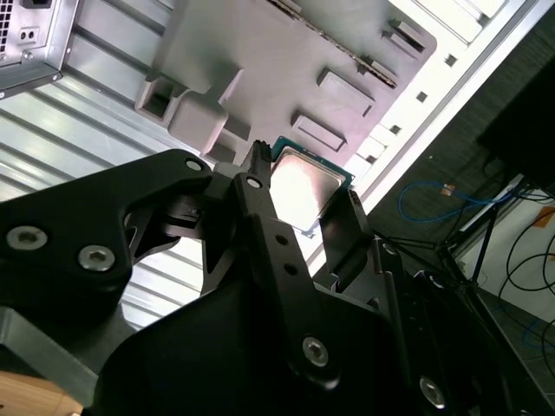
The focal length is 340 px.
Let me know the depth of the spot at 62,165. about 382 mm
Is the spot at 331,154 more remote from the camera than the spot at 488,217? Yes or no? no
Not the pixel distance, the real one: how far is the spot at 331,154 from the spot at 460,25? about 163 mm
i need the depth for the spot at 460,25 about 305 mm
Check: the spot at 399,239 nearer than 900 mm to camera? Yes or no? no
